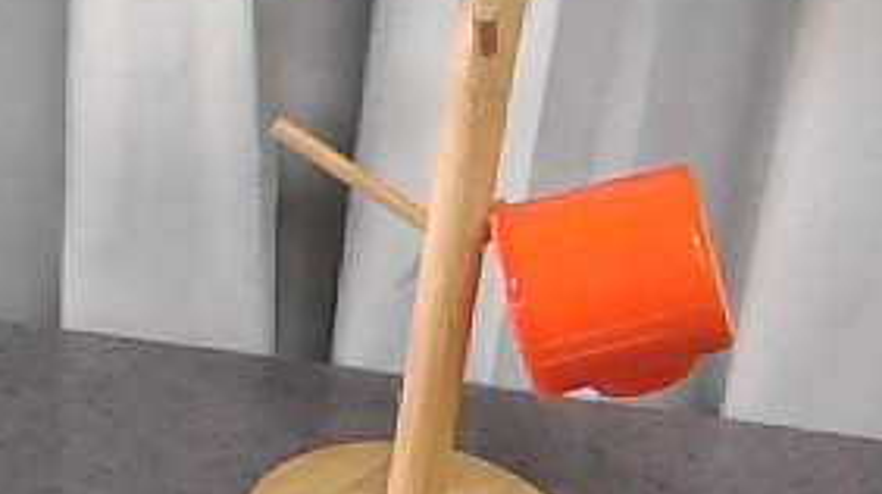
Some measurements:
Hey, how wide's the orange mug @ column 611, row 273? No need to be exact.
7 centimeters
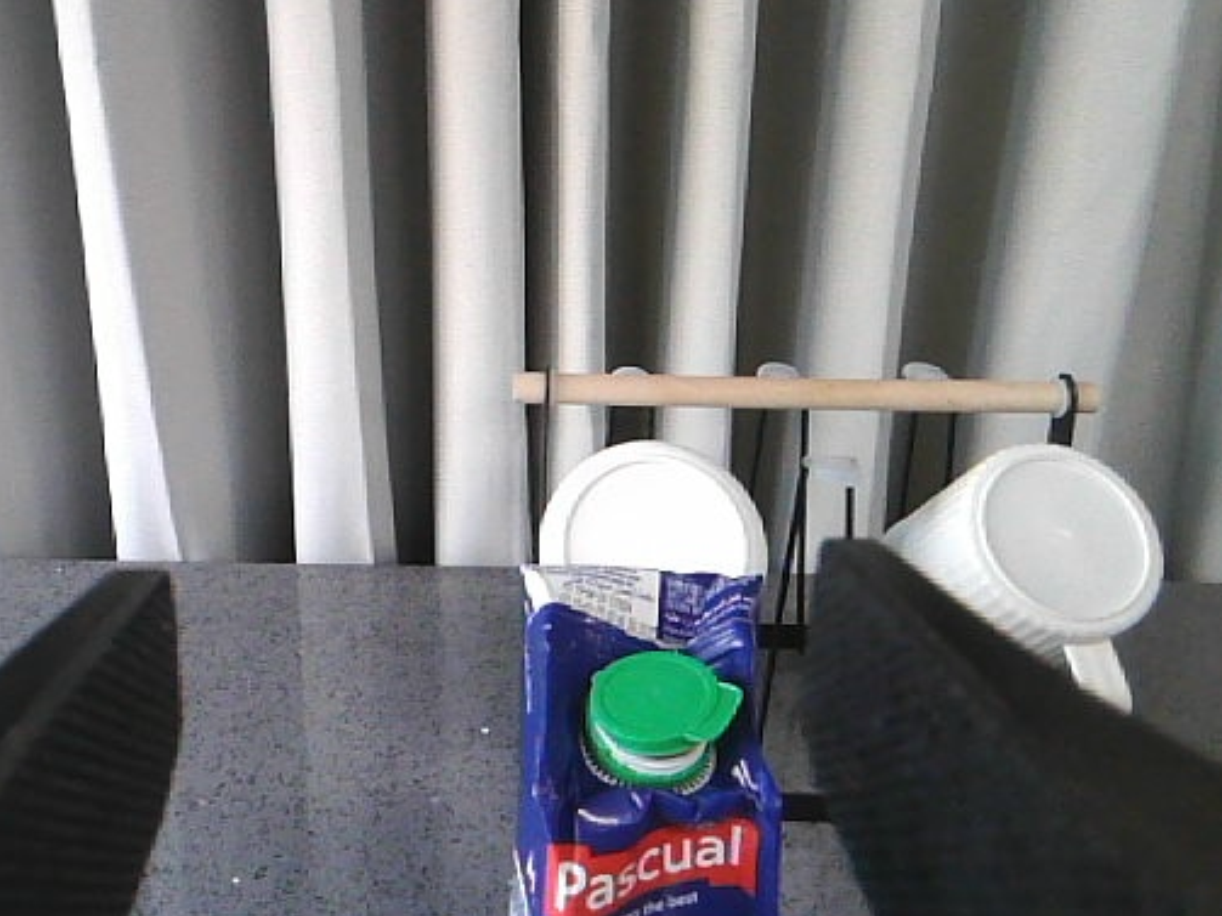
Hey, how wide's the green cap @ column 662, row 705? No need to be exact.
3 centimeters
